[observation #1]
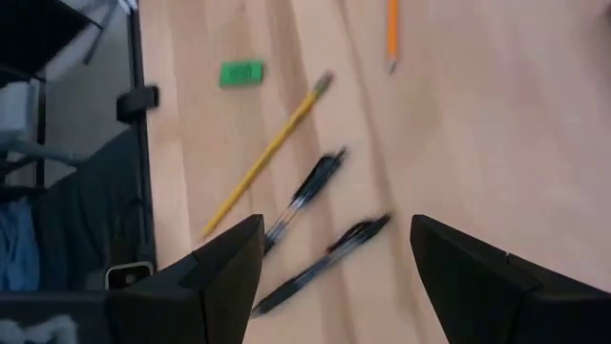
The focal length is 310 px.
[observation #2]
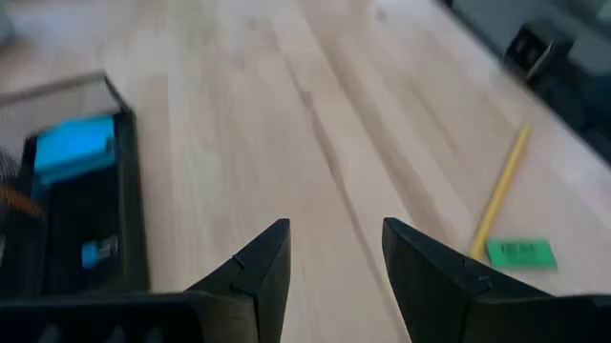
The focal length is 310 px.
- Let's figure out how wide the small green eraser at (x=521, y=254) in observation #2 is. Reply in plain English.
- To grasp the small green eraser at (x=521, y=254) in observation #2, the gripper must open about 0.9 inches.
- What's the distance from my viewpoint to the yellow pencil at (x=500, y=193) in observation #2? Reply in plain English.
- The yellow pencil at (x=500, y=193) in observation #2 sits 10.3 inches from the camera.
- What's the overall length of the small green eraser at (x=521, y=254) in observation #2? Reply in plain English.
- Based on the photo, the length of the small green eraser at (x=521, y=254) in observation #2 is estimated at 2.0 inches.
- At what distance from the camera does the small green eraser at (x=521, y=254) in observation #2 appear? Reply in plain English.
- By my estimate, the small green eraser at (x=521, y=254) in observation #2 is 9.0 inches from the camera.
